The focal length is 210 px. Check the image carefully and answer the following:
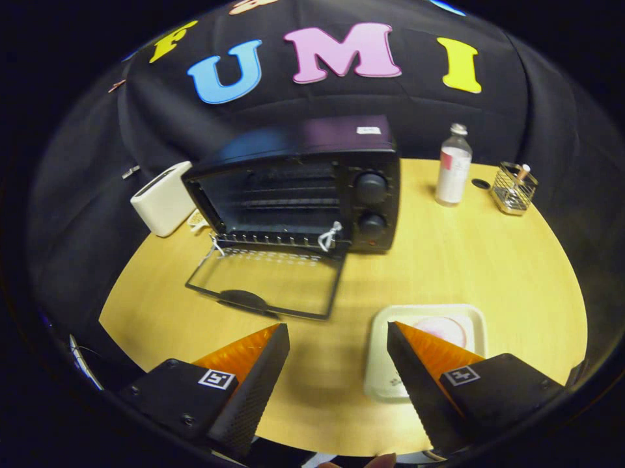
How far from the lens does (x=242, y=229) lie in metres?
0.447

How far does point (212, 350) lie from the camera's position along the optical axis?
26.2cm

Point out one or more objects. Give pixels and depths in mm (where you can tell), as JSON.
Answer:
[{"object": "wooden bench", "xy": [499, 260], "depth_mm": 253}, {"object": "wire basket", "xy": [513, 188]}, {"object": "food", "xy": [443, 327], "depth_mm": 212}, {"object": "bottle", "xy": [453, 166], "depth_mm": 320}, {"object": "toaster oven", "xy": [303, 188]}, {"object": "white toaster", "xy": [163, 198], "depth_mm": 481}]

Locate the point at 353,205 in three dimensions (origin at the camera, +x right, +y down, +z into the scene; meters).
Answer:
(0.053, -0.043, 0.271)

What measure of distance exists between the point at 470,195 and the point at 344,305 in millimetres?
406

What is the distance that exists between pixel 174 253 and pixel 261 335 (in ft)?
1.587

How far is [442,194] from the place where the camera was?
37.8 centimetres

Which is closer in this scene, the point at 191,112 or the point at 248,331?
the point at 248,331

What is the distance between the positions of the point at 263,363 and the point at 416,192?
0.487 m

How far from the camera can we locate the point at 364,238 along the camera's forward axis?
30.5 centimetres

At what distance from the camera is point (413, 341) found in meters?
0.102

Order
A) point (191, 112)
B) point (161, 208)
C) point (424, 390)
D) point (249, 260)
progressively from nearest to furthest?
point (424, 390) < point (249, 260) < point (161, 208) < point (191, 112)

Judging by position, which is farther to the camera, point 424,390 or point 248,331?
point 248,331

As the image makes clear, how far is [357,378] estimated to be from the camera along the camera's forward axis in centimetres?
19.9

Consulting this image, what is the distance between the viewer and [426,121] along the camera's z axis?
56.5 cm

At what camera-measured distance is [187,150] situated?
83.3cm

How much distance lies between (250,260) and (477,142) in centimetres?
88.4

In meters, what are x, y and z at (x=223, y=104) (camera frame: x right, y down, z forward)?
(-0.376, -0.597, 0.651)
